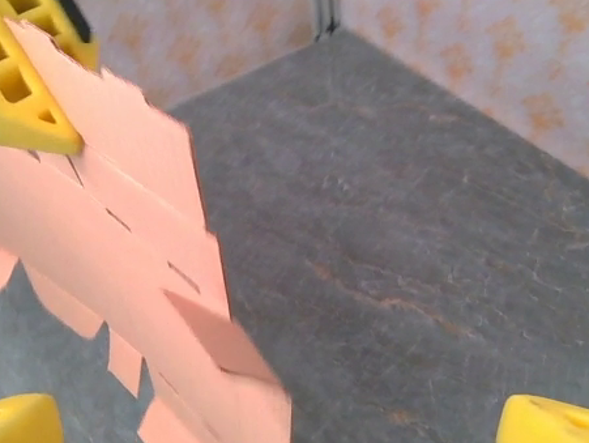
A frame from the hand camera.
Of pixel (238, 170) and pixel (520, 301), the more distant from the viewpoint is pixel (238, 170).
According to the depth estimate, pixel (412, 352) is 46.7 cm from the camera.
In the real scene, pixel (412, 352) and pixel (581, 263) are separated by 19.7 cm, point to point.
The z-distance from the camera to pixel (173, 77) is 82.1 cm.
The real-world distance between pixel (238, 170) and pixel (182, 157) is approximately 51.7 cm.
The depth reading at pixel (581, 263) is 50.9 cm.
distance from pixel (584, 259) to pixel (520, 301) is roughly 8.4 cm
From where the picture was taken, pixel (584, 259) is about 51.0 cm away.
